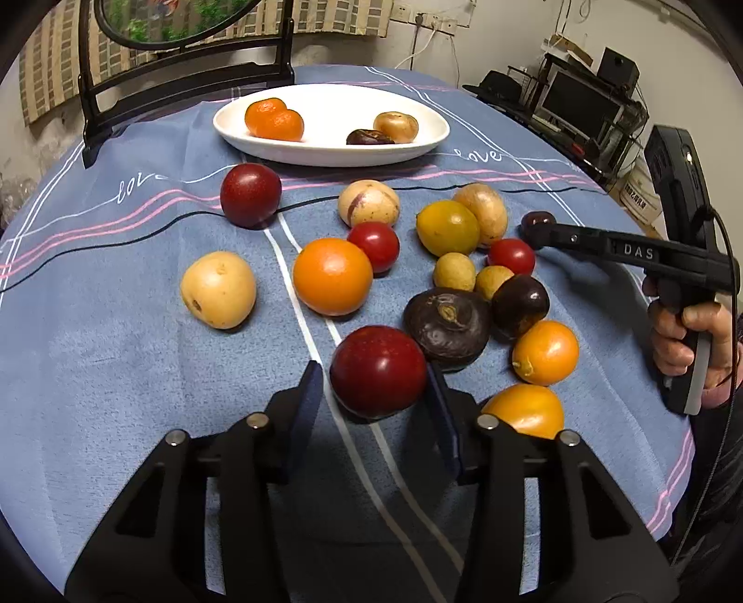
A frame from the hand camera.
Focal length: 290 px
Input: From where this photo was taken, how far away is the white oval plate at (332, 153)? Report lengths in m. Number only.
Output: 0.192
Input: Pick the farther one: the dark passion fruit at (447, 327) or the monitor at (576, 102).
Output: monitor
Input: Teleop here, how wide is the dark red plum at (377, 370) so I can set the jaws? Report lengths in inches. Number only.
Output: 1.5
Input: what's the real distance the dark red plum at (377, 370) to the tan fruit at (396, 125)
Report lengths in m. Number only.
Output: 0.240
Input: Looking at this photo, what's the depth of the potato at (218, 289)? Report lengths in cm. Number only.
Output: 11.4
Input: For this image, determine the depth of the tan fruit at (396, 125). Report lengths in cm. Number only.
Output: 24.3
